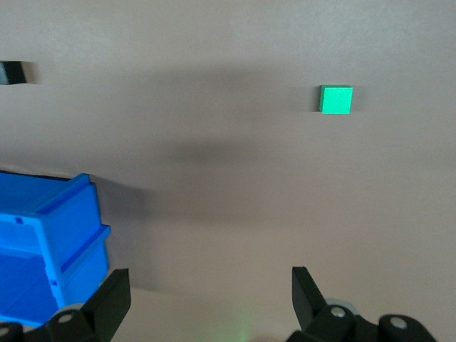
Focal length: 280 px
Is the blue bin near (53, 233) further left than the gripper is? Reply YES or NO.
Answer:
YES
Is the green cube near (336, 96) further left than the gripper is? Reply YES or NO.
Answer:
NO
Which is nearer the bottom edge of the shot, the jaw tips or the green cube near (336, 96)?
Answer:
The jaw tips.
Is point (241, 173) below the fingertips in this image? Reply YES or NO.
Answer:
NO.
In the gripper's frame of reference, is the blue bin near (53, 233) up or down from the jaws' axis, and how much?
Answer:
6.5 cm down.
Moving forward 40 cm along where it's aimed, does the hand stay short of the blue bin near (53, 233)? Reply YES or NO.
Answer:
NO
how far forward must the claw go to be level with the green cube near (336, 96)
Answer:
21.2 cm.
